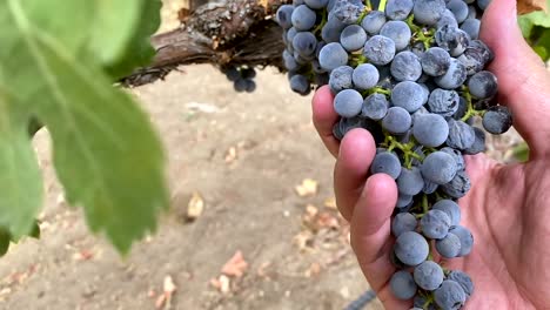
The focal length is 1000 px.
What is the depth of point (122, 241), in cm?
23.2
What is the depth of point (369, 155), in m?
0.420
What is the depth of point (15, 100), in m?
0.230
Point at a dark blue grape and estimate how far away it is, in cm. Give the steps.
Position in the image: (430, 129)
Edges: (413, 123), (447, 136)
Apparent size = sqrt((447 - 413)**2 + (136 - 123)**2) = 36 px
Actual size ~ 1.5 cm
Depth = focal length * actual size / apparent size = 1000 * 1.5 / 36 = 41.7 cm
